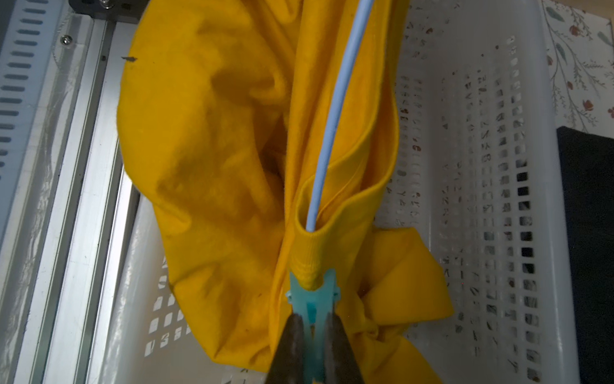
(1) Can you tell me whether the teal clothespin located at (313, 303) or the surface at (484, 38) is closer to the camera?
Solution: teal clothespin located at (313, 303)
(2) At what distance from the camera does the surface at (230, 266) appear (millimeters)? Digits only.
Solution: 163
(3) Which of the surface at (458, 20) and the surface at (470, 375) is at the greater distance from the camera?
Solution: surface at (458, 20)
(4) Estimate how far from the lens the surface at (604, 261) is. Report lengths in millimeters. Digits only.
Solution: 259
(5) Under 540 millimetres from the camera, the surface at (52, 161)?
Solution: Yes
(6) Work out how far the surface at (59, 138) is from the camera's viewpoint. Report lengths in millimeters. Digits only.
Solution: 250
